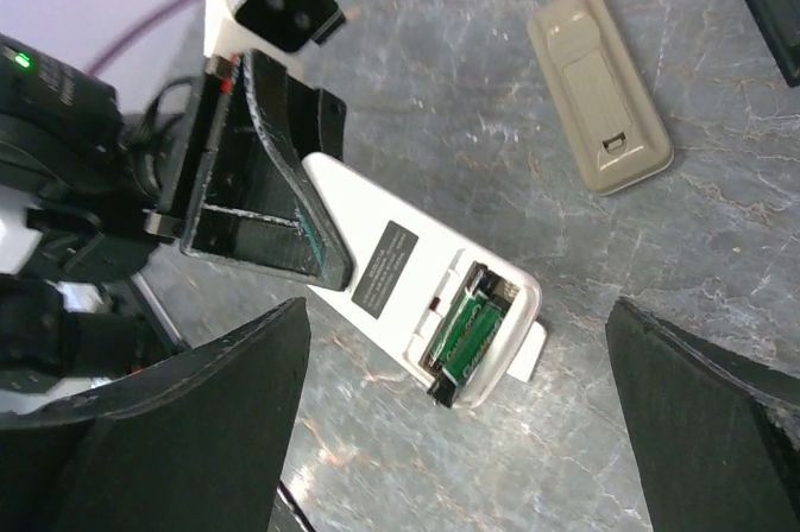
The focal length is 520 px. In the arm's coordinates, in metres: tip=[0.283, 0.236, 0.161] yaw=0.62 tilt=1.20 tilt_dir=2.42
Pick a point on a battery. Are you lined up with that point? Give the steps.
Battery: pixel (467, 353)
Going straight down, the gripper lands at: (505, 317)
Error right in the picture ≈ -0.015 m
Error up in the picture ≈ -0.012 m
Picture right, in the arm's axes = (cos(yaw), sin(yaw)) = (cos(0.62), sin(0.62)) = (0.814, 0.581)
Picture up, in the arm's axes = (-sin(yaw), cos(yaw)) = (-0.581, 0.814)
Move = error right × picture right + error up × picture up = -0.015 × (0.814, 0.581) + (-0.012) × (-0.581, 0.814) = (-0.005, -0.018) m
Goal = tip + move = (0.283, 0.236) + (-0.005, -0.018) = (0.278, 0.218) m
Length of the move = √((-0.005)² + (-0.018)²) = 0.019 m
Lined up (within 0.02 m)? 0.019 < 0.02, so yes
